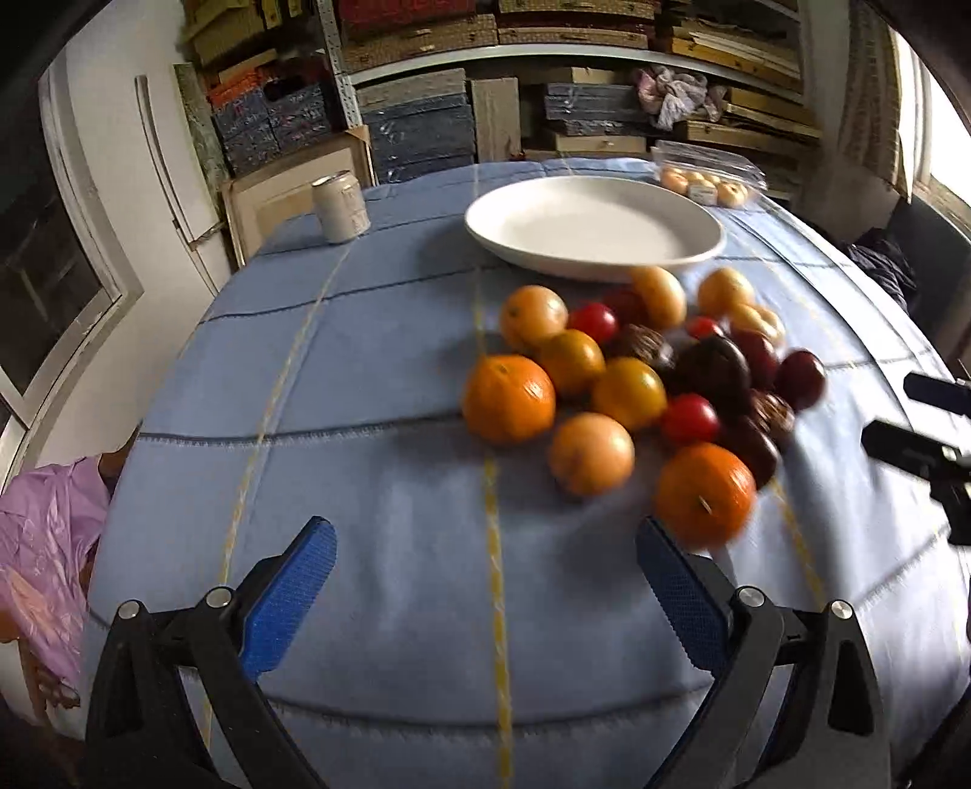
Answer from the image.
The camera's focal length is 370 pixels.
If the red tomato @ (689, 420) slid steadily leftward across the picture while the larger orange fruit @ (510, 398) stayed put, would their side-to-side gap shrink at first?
Yes.
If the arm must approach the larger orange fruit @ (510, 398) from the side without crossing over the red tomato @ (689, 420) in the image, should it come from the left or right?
Left.
